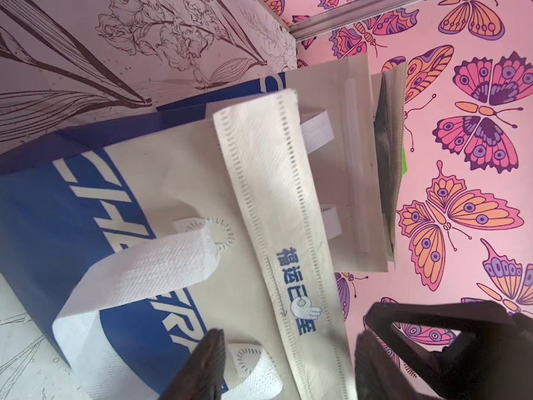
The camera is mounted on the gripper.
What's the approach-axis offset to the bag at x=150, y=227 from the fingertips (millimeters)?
63 millimeters or so.

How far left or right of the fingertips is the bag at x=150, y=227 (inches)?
2.9 inches left, more or less.

